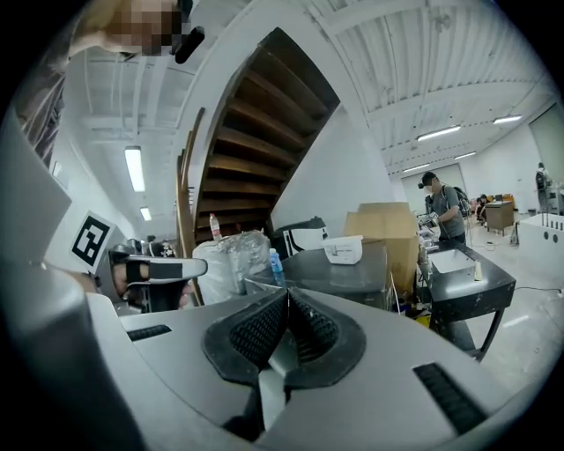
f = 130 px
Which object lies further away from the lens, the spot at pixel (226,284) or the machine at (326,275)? the spot at pixel (226,284)
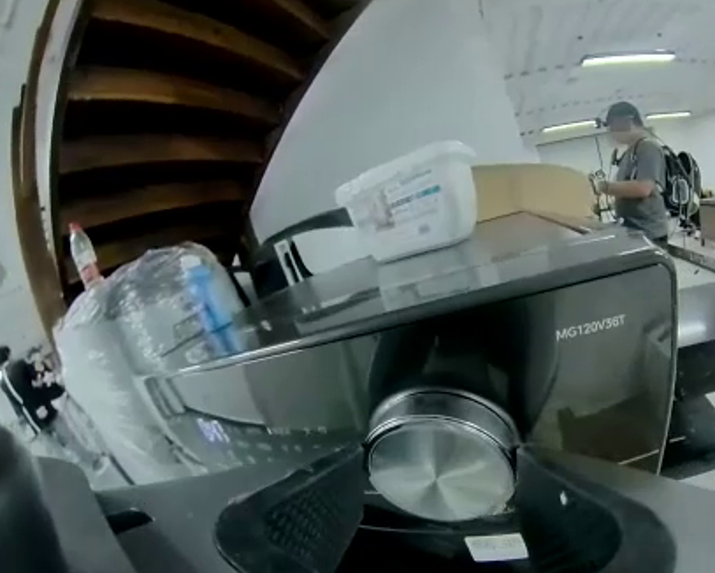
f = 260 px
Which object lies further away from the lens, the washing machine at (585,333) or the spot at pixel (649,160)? the spot at pixel (649,160)
